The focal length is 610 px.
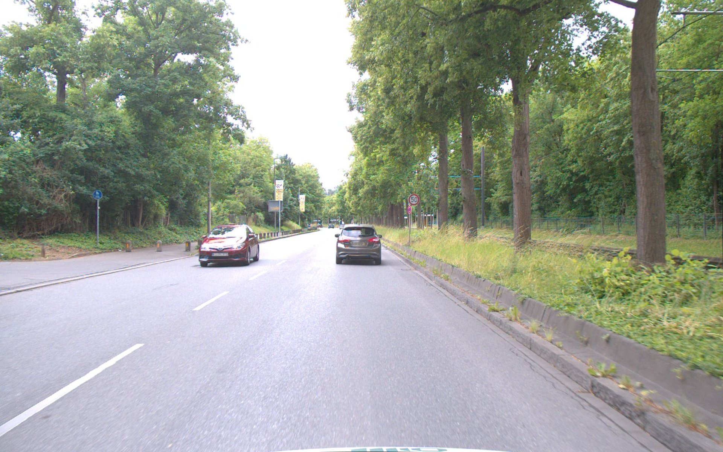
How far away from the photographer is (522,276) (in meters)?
11.4

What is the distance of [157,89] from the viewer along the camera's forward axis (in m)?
33.2

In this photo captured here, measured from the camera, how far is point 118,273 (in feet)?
65.0

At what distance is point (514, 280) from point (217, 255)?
1307 centimetres

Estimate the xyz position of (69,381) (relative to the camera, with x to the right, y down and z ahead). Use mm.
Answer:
(-2894, 1471, 5896)

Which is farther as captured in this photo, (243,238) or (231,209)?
(231,209)

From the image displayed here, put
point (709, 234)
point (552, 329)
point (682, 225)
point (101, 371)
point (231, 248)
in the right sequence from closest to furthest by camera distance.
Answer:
1. point (101, 371)
2. point (552, 329)
3. point (231, 248)
4. point (709, 234)
5. point (682, 225)

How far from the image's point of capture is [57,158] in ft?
93.2

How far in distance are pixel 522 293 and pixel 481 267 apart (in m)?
4.01

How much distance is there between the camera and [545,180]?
5796cm

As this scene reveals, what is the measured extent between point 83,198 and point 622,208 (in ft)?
115

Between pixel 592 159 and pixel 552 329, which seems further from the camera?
pixel 592 159

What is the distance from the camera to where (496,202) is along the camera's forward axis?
7574 centimetres

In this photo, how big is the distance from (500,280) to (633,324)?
502 centimetres

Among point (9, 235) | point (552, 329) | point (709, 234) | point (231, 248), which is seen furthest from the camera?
point (709, 234)

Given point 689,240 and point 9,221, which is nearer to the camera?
point 9,221

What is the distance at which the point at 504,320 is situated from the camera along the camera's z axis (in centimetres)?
929

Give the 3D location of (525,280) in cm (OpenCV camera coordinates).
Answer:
(293, 103, 1128)

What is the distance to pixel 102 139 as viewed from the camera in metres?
30.5

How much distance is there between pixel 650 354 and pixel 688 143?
1235 inches

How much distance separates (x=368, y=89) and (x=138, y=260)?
39.6ft

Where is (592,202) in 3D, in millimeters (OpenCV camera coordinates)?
(17925, -1502, 48483)

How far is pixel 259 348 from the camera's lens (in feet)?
24.7
